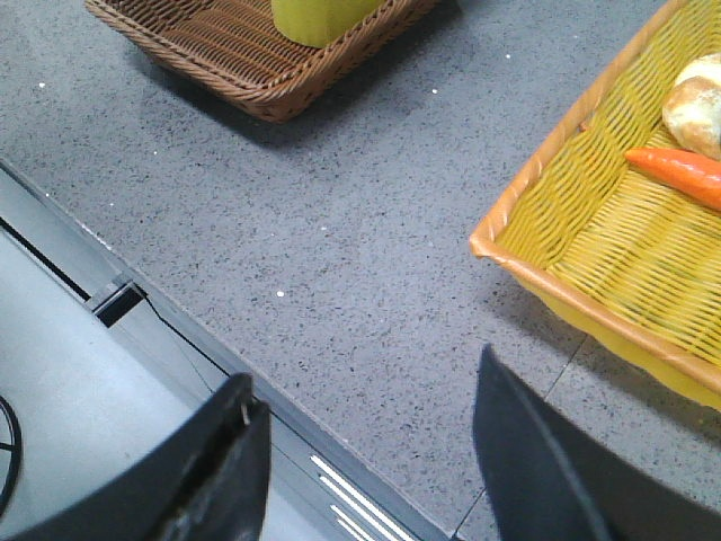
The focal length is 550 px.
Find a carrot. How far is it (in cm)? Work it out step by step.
Location: (687, 171)
Edge pixels: (670, 186), (688, 151)
Apparent size = sqrt((688 - 670)**2 + (186 - 151)**2) = 39 px
True size ~ 2.6 cm
Distance = focal length * true size / apparent size = 550 * 2.6 / 39 = 36.7 cm
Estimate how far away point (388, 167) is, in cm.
44.6
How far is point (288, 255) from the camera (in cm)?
40.1
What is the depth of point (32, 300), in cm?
135.5
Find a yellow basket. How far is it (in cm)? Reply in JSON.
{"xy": [616, 250], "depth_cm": 37.4}
